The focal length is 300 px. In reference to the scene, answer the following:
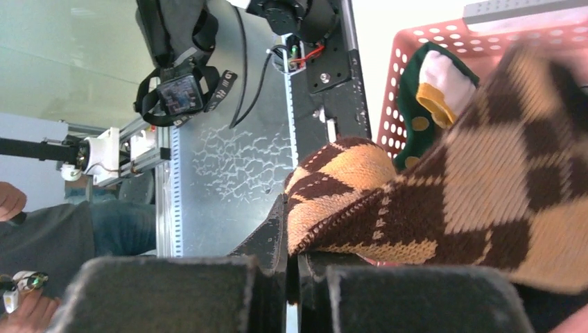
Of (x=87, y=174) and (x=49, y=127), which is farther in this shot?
(x=49, y=127)

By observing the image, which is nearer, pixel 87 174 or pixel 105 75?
pixel 87 174

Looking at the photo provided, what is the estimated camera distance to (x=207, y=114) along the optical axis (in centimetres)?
62.8

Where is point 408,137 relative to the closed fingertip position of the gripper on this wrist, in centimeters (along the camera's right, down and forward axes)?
(12.0, -4.7, 16.5)

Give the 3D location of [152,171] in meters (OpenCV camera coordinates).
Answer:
(-0.386, 0.014, 0.800)

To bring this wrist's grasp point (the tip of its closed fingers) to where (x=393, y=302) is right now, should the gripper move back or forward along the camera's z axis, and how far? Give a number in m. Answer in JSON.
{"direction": "back", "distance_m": 0.119}

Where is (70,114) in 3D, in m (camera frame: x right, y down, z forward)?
(-1.272, -0.295, 1.663)

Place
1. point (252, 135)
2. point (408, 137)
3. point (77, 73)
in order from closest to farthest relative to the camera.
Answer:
point (408, 137)
point (252, 135)
point (77, 73)

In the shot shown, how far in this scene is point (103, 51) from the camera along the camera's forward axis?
4.461 ft

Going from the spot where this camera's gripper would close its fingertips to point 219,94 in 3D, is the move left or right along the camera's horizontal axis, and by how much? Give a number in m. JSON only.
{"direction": "left", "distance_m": 0.145}

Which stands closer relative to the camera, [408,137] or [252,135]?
[408,137]

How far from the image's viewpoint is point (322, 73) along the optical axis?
1.435 feet

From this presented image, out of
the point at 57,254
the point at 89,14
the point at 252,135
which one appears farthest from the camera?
the point at 89,14

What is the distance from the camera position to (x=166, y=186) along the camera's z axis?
716mm

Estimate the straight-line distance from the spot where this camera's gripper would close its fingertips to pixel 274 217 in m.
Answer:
0.04

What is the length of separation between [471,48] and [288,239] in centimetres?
30.7

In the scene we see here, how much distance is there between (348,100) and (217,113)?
0.30 meters

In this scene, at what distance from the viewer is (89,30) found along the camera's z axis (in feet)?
4.11

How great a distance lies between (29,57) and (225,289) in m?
1.78

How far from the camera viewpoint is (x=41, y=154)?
0.80 meters

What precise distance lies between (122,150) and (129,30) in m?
0.73

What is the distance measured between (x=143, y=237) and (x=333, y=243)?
42.55 inches

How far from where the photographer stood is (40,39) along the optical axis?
4.030ft

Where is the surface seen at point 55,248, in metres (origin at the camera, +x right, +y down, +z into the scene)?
(-0.658, 0.222, 0.805)

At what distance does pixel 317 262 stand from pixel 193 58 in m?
0.63

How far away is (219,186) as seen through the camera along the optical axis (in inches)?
22.89

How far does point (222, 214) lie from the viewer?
0.57 meters
